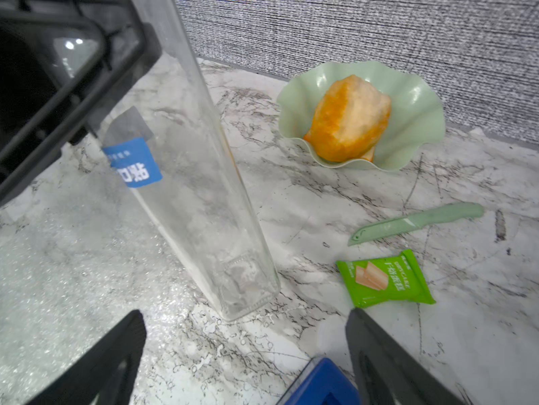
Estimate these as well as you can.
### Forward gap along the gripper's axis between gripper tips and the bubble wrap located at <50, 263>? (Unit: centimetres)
19.4 cm

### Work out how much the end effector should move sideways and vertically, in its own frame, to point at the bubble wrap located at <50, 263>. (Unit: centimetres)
Left 28.8 cm / down 14.5 cm

